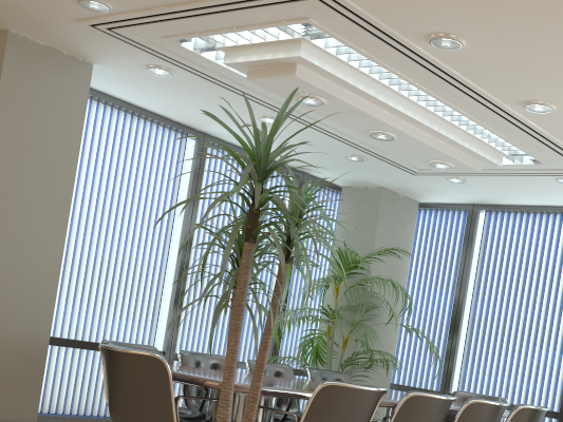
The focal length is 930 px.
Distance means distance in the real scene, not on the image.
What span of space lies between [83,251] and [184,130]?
1654mm

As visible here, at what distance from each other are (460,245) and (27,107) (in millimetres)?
5781

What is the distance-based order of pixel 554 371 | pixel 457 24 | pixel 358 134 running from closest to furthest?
pixel 457 24
pixel 358 134
pixel 554 371

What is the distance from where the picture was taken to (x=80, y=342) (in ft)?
28.2

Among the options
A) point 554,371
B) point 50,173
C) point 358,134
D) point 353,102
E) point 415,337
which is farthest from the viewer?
point 415,337

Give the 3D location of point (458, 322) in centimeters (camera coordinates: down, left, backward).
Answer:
(131, -209, -1088)

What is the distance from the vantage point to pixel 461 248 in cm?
1127

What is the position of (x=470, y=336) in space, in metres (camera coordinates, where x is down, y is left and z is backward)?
(1.48, -2.24, -10.91)

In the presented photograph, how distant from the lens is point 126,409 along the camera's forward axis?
226 inches

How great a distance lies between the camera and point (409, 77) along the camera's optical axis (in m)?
6.79

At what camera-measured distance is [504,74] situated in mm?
6372

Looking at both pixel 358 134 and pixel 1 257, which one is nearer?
pixel 1 257

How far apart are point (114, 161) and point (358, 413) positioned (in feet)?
13.8

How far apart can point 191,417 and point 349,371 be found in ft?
13.7

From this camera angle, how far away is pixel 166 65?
24.7 ft

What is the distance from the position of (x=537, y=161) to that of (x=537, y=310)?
2.40 m

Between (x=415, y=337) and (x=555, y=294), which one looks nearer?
(x=555, y=294)

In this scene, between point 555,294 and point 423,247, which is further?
point 423,247

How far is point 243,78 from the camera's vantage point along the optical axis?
749cm

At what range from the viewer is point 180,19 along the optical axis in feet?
20.9

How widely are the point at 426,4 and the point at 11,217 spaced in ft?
11.9

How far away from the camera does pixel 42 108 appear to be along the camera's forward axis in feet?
24.6

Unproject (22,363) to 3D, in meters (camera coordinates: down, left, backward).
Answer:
(1.21, 2.05, -7.35)
